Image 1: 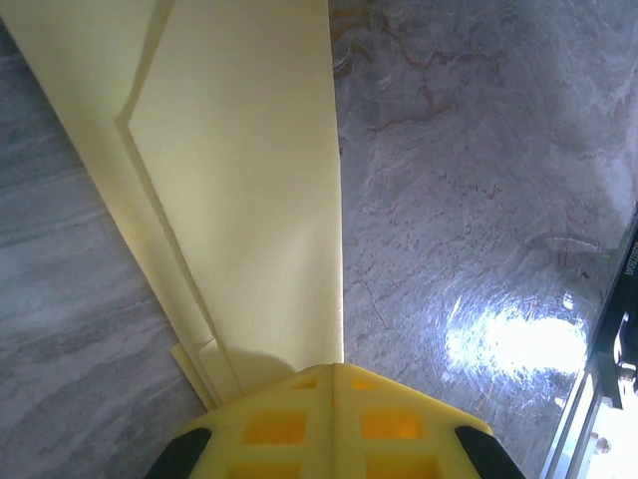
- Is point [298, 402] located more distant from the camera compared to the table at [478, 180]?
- No
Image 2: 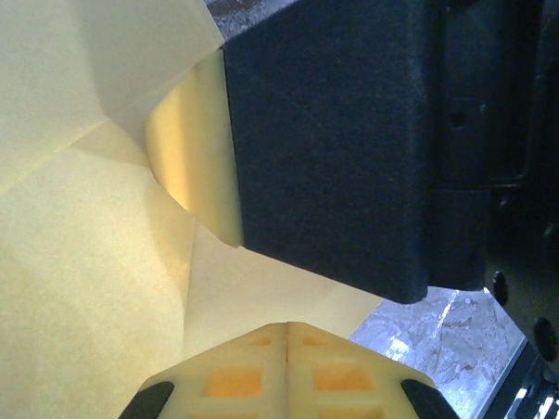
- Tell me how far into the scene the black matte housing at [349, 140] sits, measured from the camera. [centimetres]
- 5.7 cm
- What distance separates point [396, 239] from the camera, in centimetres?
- 6.0 cm
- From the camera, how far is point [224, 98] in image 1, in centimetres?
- 7.2 cm
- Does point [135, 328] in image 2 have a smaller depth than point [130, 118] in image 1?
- No
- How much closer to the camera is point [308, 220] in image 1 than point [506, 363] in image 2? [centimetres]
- 17.0 cm
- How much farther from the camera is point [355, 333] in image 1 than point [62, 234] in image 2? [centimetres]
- 2.1 cm
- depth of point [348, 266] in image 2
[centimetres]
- 6.5 cm
